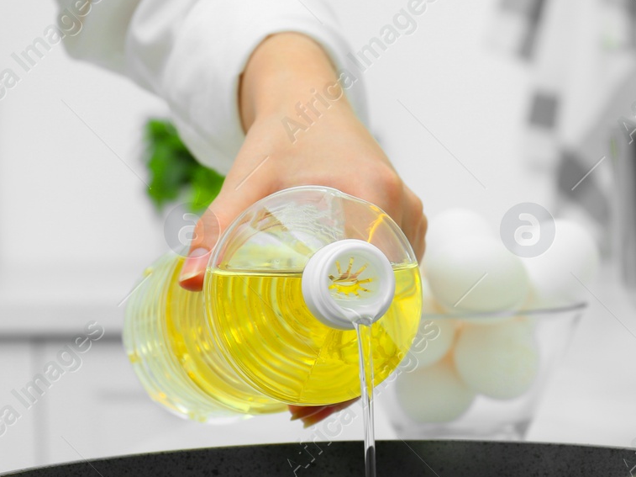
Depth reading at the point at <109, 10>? Approx. 93.1 centimeters
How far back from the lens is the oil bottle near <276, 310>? Approx. 75.7 centimeters
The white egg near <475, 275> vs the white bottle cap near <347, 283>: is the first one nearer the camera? No
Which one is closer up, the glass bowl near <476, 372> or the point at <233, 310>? The point at <233, 310>
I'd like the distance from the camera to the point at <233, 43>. Approx. 86.0 centimeters
